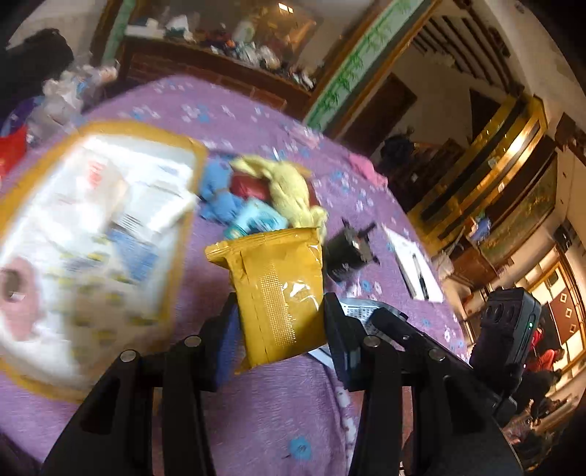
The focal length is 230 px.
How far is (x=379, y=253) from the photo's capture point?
404 millimetres

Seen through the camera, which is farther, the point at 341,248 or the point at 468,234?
the point at 468,234

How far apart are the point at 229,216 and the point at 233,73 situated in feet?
3.600

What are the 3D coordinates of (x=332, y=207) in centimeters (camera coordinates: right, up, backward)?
(9.5, 6.3, -42.0)

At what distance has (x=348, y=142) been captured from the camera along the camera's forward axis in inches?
148.77

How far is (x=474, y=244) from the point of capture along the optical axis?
2006mm

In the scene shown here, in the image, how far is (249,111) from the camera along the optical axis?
21.79 inches

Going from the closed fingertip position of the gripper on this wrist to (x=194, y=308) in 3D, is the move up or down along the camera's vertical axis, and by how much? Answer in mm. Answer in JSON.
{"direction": "down", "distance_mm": 23}

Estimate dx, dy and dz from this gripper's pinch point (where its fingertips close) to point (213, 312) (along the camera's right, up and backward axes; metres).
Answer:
(-0.060, -0.027, -0.053)

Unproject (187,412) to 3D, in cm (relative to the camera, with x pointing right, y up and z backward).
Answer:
(-2.5, -4.5, -4.3)

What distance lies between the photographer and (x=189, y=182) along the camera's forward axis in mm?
257

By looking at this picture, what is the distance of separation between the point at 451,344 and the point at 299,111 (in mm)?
1294

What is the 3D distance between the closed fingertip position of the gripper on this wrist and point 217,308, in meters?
0.085

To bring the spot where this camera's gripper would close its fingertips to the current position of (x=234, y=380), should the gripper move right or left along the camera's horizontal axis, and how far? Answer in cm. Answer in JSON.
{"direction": "left", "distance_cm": 3.7}

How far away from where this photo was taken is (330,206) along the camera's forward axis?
1.379 ft

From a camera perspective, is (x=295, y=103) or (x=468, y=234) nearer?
(x=295, y=103)

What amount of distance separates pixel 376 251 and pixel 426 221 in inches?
81.07

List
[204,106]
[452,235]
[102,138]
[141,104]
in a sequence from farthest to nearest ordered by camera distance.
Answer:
[452,235] → [204,106] → [141,104] → [102,138]

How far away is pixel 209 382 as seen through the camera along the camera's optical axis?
0.060m

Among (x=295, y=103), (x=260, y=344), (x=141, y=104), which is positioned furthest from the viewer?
(x=295, y=103)

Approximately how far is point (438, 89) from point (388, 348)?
16.501 feet

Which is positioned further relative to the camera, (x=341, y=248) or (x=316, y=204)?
(x=316, y=204)

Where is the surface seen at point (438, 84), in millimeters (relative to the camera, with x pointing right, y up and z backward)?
(3006, 3006, -2752)

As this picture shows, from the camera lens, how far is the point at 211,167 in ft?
0.838

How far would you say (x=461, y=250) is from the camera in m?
2.067

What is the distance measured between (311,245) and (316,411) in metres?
0.158

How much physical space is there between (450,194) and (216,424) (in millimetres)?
2449
